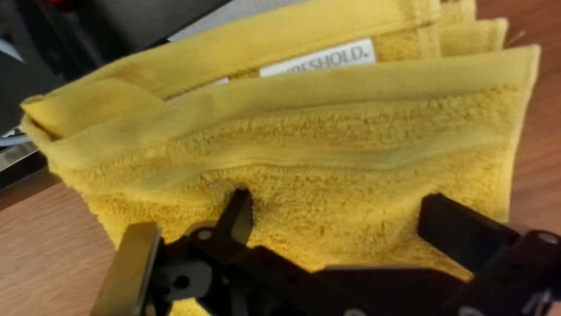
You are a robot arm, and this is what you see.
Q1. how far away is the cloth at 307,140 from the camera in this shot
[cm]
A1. That's 14.0 centimeters.

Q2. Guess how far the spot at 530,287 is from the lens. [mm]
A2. Its depth is about 82 millimeters.

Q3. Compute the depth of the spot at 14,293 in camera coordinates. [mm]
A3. Somewhere near 238 millimeters.

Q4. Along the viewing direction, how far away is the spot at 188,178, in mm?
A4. That's 146 millimeters.

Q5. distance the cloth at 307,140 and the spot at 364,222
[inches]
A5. That's roughly 1.9 inches.

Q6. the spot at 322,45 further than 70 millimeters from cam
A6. yes

